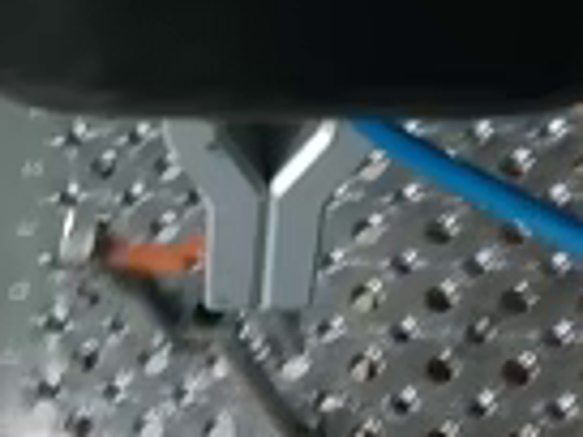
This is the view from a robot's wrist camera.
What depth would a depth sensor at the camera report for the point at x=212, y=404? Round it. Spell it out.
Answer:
Fourteen inches
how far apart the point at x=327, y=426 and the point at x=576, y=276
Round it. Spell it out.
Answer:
Three inches
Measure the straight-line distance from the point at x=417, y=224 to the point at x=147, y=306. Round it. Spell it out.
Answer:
Three inches
